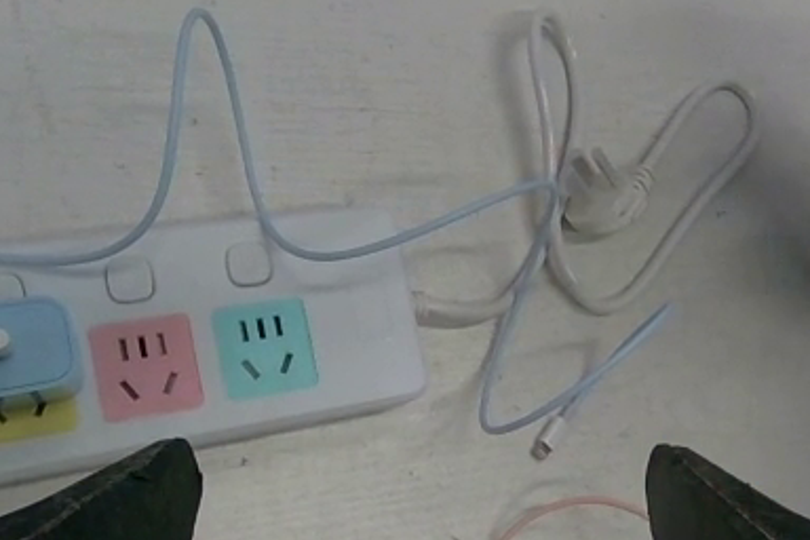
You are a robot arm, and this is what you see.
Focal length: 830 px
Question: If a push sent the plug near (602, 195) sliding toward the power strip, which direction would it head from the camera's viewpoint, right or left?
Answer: left

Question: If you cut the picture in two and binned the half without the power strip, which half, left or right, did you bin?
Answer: right

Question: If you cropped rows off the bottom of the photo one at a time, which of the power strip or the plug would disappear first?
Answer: the power strip

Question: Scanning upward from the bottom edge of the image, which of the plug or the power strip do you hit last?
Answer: the plug

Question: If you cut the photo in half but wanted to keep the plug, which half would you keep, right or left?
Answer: right

